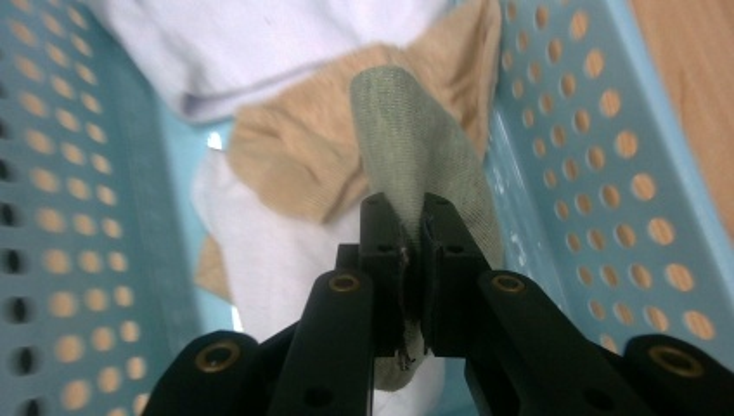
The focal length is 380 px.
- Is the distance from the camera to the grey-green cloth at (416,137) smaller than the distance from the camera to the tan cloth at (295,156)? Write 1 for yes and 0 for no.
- 1
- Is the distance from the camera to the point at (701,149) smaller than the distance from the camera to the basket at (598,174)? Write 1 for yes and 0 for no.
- 0
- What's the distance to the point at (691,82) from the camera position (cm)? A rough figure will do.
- 20 centimeters
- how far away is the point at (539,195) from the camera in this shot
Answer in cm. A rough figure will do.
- 18 centimeters
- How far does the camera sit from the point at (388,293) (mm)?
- 77 millimeters
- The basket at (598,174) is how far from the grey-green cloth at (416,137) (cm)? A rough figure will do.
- 9 centimeters
